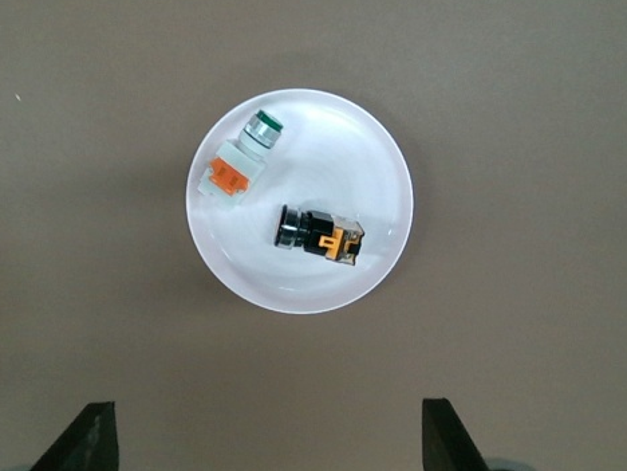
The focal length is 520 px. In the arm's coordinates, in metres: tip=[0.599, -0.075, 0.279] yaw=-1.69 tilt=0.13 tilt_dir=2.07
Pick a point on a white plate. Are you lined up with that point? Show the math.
White plate: at (334, 161)
Where the gripper would land: (320, 236)
Offset right in the image ~ 0.008 m
Offset up in the image ~ 0.055 m
Image right, in the arm's axes = (cos(yaw), sin(yaw)) = (cos(-1.69), sin(-1.69)) = (-0.119, -0.993)
Image up, in the arm's axes = (-sin(yaw), cos(yaw)) = (0.993, -0.119)
Move = offset right * image right + offset up * image up = 0.008 * (-0.119, -0.993) + 0.055 * (0.993, -0.119) = (0.054, -0.014) m
Goal = tip + move = (0.599, -0.075) + (0.054, -0.014) = (0.653, -0.089) m
Length of the move = sqrt(0.054**2 + (-0.014)**2) = 0.056 m
Lined up (within 0.02 m)? 0.056 >= 0.02, so no
